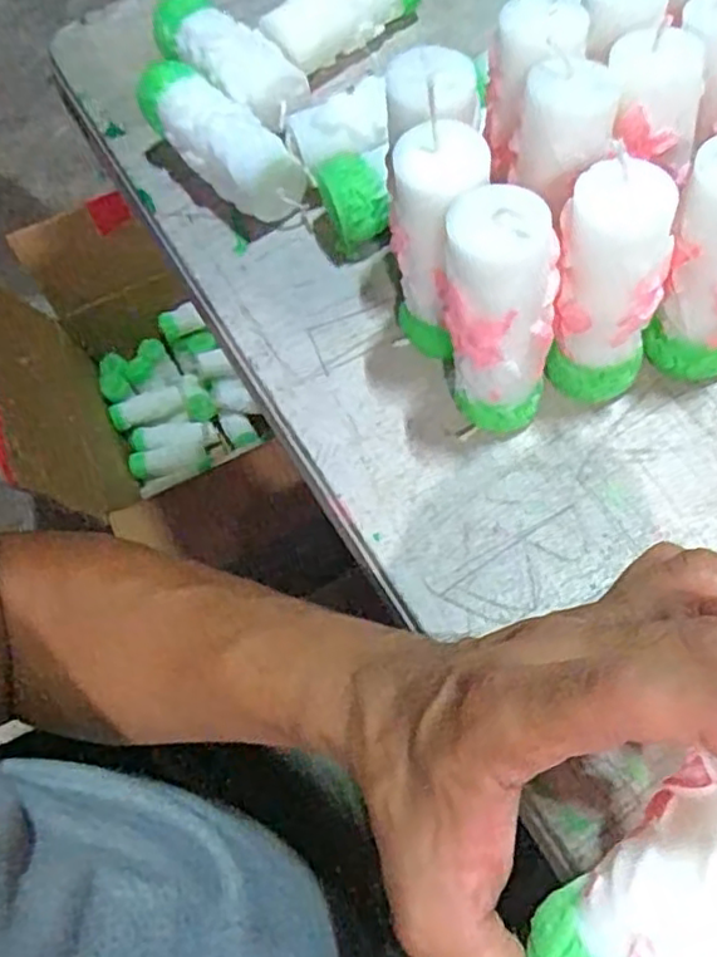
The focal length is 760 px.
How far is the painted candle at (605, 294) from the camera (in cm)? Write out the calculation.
Opposite edges: (625, 153), (598, 403)
Real size ~ 10.2 cm
Apparent size = sqrt((625 - 598)**2 + (403 - 153)**2) = 251 px
Depth = focal length * real size / apparent size = 760 * 10.2 / 251 = 30.9 cm
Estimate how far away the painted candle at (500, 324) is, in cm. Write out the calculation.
Opposite edges: (504, 184), (493, 433)
Real size ~ 10.1 cm
Apparent size = sqrt((504 - 493)**2 + (433 - 184)**2) = 249 px
Depth = focal length * real size / apparent size = 760 * 10.1 / 249 = 30.8 cm
